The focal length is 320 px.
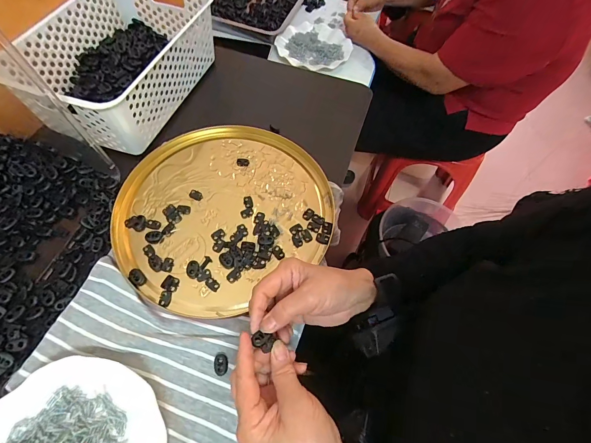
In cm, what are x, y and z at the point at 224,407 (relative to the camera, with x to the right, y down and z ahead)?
(-7.5, 19.8, 34.1)

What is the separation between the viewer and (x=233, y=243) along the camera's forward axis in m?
0.429

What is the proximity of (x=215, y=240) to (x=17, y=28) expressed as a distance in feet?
1.359

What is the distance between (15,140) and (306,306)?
0.459m

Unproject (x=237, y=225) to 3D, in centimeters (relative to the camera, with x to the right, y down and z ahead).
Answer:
(-8.1, 0.5, 44.3)

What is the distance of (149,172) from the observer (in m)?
0.479

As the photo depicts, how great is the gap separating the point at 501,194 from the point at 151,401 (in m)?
2.050

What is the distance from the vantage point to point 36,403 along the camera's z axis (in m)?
0.324

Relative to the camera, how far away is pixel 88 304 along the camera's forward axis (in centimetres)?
38.4

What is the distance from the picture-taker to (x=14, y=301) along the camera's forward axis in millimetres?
368

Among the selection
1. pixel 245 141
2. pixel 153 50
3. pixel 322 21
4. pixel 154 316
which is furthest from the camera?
pixel 322 21

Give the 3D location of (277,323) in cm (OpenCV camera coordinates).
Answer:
(-1.7, 10.0, 31.5)

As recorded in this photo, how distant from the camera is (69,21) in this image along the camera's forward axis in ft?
1.698

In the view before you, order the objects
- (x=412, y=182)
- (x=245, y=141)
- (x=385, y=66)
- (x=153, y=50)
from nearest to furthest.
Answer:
(x=245, y=141) → (x=153, y=50) → (x=385, y=66) → (x=412, y=182)

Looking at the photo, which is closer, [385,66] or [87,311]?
[87,311]

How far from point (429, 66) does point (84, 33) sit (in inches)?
26.59

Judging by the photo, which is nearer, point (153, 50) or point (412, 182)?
point (153, 50)

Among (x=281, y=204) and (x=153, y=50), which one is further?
(x=153, y=50)

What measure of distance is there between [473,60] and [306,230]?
0.548 meters

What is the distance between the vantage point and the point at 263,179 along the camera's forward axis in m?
0.481

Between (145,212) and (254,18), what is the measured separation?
0.682 m

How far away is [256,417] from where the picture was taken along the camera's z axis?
0.878ft

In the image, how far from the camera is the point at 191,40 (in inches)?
20.29
